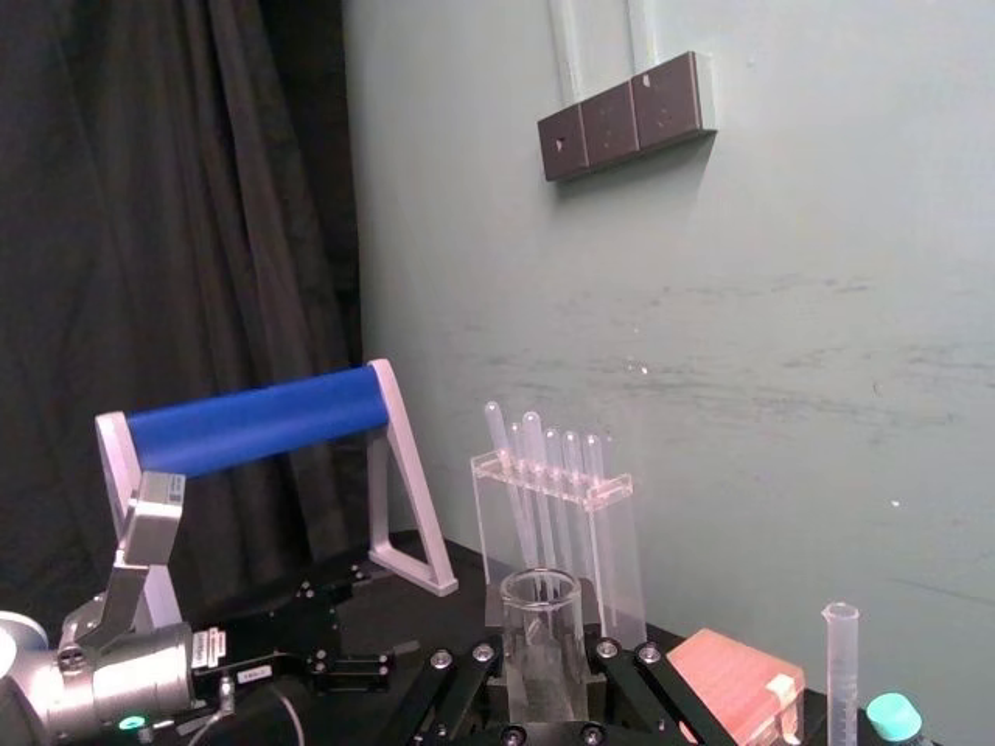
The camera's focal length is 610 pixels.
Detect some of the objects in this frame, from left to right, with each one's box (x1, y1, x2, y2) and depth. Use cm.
black curtain: [0, 0, 364, 633], 108.8 cm
clear test tube rack: [471, 451, 647, 648], 56.0 cm
clear test tube: [477, 401, 535, 583], 54.7 cm
clear test tube: [510, 423, 539, 567], 57.5 cm
clear test tube: [522, 412, 560, 567], 51.7 cm
brown electrical switch box: [538, 51, 717, 180], 70.9 cm
clear test tube: [546, 427, 578, 577], 50.1 cm
clear test tube: [561, 431, 597, 589], 47.9 cm
clear test tube: [583, 434, 619, 637], 45.8 cm
pink box: [669, 629, 805, 746], 40.4 cm
clear test tube: [822, 601, 860, 746], 34.9 cm

